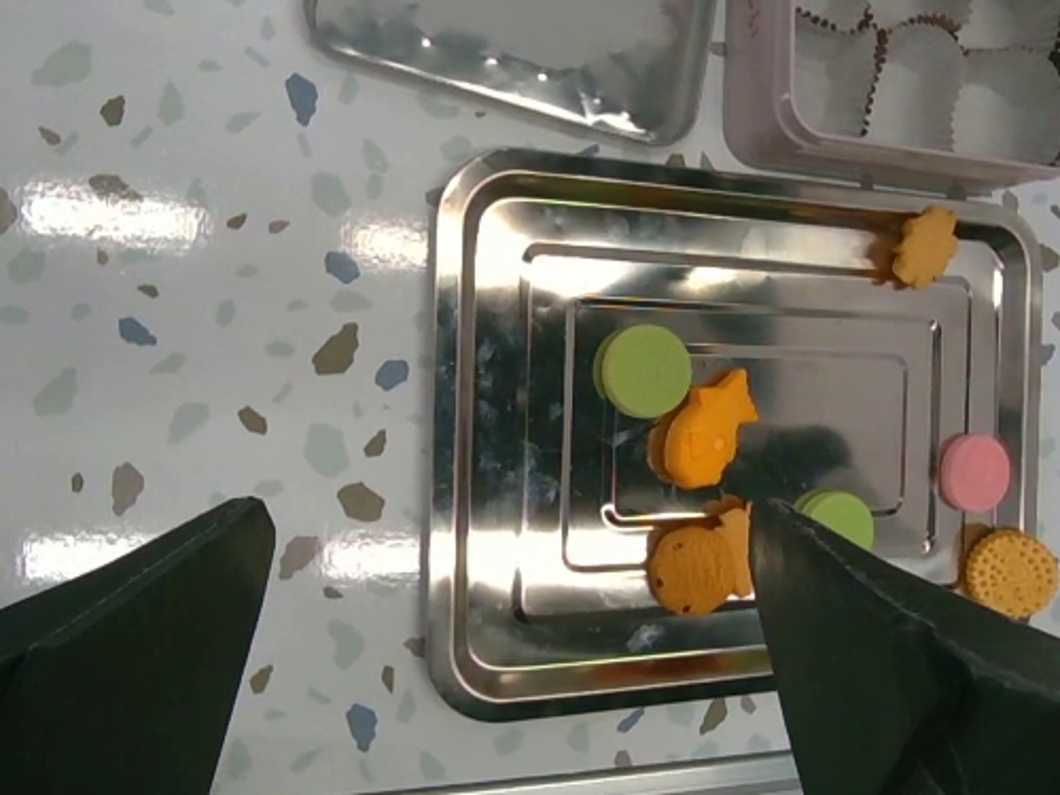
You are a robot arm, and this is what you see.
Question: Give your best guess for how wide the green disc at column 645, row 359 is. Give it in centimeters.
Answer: 5 centimeters.

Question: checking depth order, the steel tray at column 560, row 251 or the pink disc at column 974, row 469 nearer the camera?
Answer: The steel tray.

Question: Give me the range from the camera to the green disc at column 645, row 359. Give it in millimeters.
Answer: 394 millimeters.

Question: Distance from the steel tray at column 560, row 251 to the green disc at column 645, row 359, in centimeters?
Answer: 6 centimeters.

